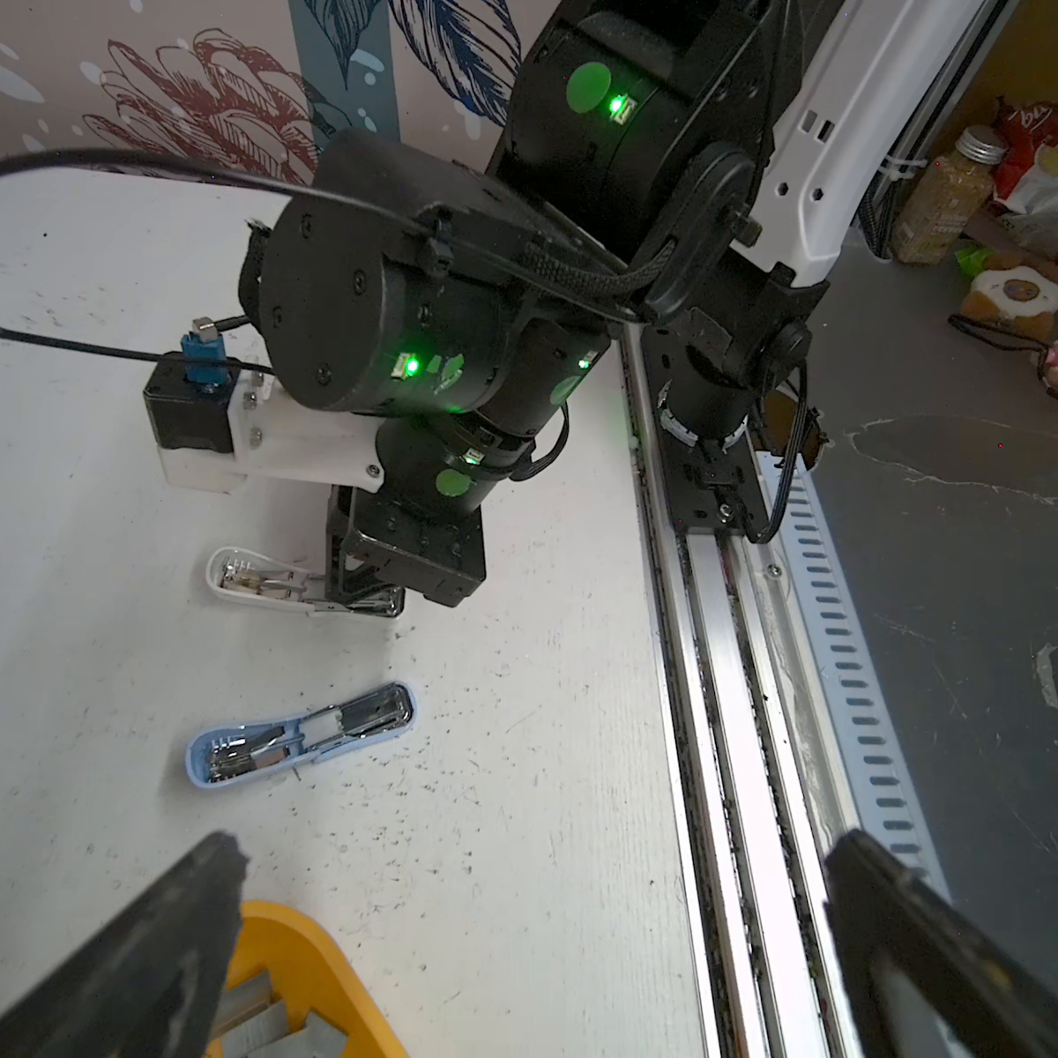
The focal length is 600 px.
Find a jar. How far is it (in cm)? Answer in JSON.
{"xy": [957, 182], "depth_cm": 57.3}
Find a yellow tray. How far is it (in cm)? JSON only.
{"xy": [286, 945], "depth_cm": 24.1}
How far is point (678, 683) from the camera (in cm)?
37.6
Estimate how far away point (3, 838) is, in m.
0.286
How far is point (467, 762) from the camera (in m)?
0.330
